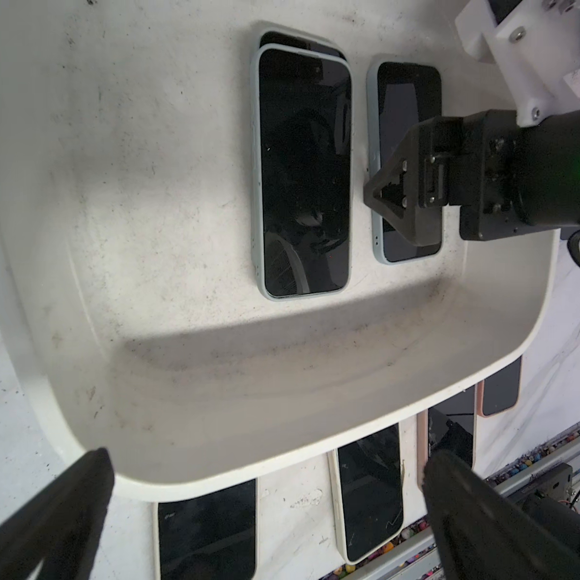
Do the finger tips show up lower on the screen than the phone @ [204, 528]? no
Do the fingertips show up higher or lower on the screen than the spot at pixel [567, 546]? higher
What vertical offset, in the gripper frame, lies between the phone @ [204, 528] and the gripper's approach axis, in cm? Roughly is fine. 17 cm down
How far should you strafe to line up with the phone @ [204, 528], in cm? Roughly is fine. 5 cm to the left
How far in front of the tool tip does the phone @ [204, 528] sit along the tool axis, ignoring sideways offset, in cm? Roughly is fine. 7 cm
